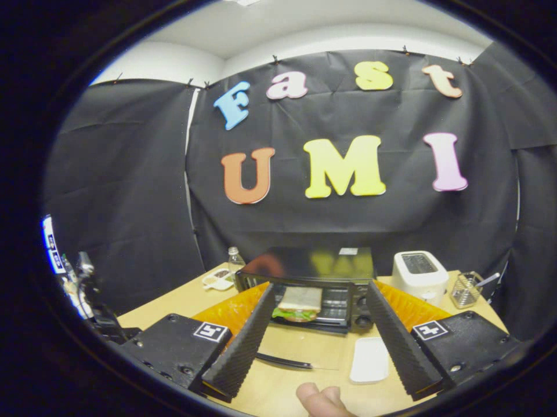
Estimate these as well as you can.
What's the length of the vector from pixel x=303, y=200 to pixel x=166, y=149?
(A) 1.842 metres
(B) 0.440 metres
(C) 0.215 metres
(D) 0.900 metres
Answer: D
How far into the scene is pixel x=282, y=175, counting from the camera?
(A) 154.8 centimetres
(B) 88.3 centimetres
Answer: B
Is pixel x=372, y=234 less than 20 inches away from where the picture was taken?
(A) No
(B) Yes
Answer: A
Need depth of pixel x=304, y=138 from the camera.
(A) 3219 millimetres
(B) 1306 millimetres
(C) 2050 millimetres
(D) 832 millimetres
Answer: D
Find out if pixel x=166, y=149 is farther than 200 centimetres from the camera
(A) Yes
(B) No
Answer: B
